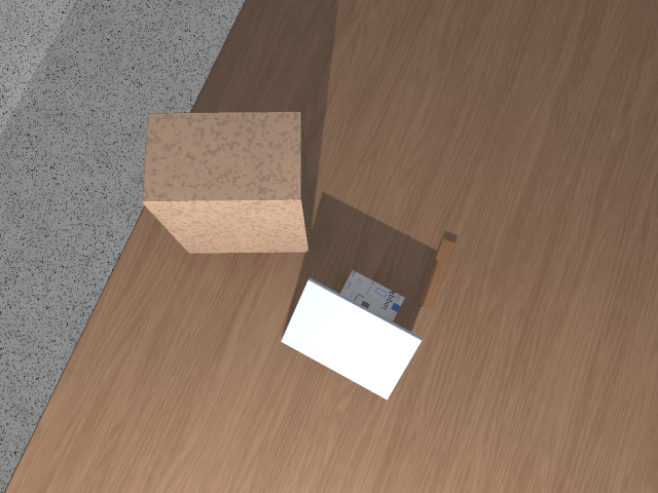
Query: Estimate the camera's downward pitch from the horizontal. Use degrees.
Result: 76°
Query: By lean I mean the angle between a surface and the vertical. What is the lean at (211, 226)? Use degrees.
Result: 0°
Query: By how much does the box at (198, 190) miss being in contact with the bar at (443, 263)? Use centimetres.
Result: 12.6 cm
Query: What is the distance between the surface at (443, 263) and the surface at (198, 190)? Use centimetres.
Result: 28.1 cm
